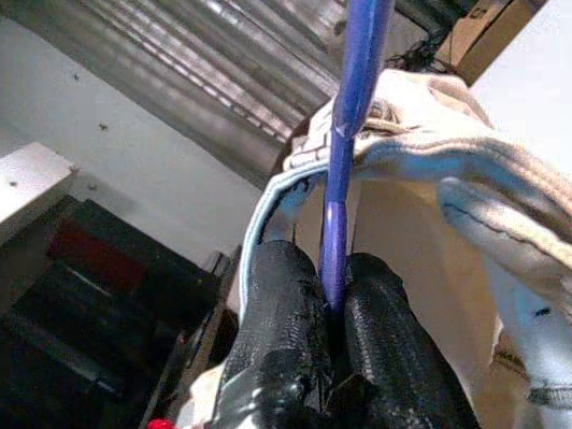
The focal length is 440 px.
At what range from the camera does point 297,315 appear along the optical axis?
0.217ft

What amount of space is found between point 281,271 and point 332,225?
14mm

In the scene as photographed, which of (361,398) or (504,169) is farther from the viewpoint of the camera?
(504,169)

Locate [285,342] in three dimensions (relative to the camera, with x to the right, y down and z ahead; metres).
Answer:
(0.000, 0.018, 0.061)

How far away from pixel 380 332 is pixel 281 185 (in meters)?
0.055

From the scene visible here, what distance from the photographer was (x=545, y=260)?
0.090m

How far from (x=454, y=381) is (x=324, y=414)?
0.021 metres

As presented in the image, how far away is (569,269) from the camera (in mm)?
88

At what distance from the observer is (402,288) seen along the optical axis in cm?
8.1

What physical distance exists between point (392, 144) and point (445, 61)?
4.081 ft

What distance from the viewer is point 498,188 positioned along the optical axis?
0.094 metres

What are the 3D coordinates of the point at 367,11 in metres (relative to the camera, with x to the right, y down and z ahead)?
(0.013, -0.032, 0.068)

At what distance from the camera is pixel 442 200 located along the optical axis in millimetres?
106

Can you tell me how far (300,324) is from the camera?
0.065 m

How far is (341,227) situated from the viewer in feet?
0.274

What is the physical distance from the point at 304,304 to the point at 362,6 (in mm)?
48

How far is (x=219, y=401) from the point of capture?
0.059 meters

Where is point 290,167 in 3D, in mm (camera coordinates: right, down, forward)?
(1, -12, 114)
